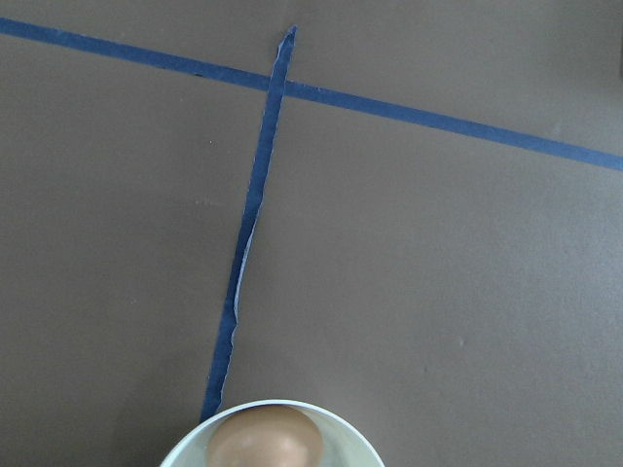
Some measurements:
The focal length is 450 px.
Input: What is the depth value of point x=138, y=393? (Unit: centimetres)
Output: Roughly 25.1 centimetres from the viewpoint.
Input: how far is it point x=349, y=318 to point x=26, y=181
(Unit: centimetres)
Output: Looks like 20.3 centimetres.
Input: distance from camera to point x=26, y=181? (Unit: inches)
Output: Depth: 10.2 inches.
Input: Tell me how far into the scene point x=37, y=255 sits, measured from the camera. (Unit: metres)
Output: Looks like 0.254 metres.
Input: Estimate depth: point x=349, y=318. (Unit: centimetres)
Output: Depth: 27.0 centimetres.
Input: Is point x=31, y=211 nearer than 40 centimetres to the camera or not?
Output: Yes.
